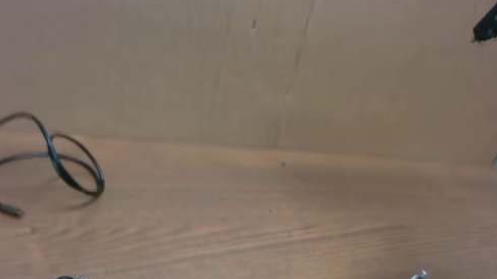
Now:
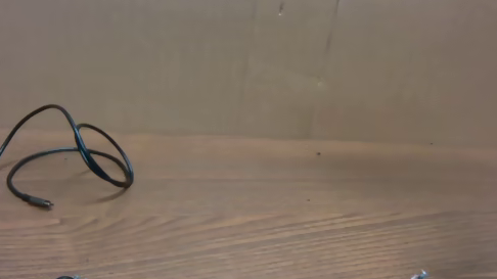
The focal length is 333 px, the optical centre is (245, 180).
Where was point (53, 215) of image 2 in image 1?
[24, 223]
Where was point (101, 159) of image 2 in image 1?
[72, 166]
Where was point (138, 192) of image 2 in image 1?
[108, 201]
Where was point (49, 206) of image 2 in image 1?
[20, 215]
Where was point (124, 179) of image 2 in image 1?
[95, 187]
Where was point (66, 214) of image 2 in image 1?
[37, 222]
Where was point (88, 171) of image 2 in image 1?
[58, 178]
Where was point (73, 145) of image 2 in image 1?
[43, 151]
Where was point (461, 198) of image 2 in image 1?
[409, 212]
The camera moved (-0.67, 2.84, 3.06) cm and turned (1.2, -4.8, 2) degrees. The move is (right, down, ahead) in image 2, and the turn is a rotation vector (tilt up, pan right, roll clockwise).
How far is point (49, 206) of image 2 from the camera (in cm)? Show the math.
Same point in image 1: (20, 215)
Lens distortion: small
Corrected for the turn = (20, 215) rotated by (-1.2, 4.8, -2) degrees = (59, 227)
Disparity in y = 227 − 206 = 21 px
Pixels from centre = 227 − 180 = 47 px
Depth = (focal length × move down − pixels from centre × move ahead) / disparity = (333 × 2.84 − 47 × 3.06) / 21 = (945.72 − 143.82) / 21 = 801.9 / 21 = 38.2 cm
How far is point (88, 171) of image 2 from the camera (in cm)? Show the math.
Same point in image 1: (58, 178)
Lens distortion: small
Corrected for the turn = (58, 178) rotated by (-1.2, 4.8, -2) degrees = (93, 191)
Disparity in y = 191 − 171 = 20 px
Pixels from centre = 191 − 180 = 11 px
Depth = (focal length × move down − pixels from centre × move ahead) / disparity = (333 × 2.84 − 11 × 3.06) / 20 = (945.72 − 33.66) / 20 = 912.06 / 20 = 45.6 cm
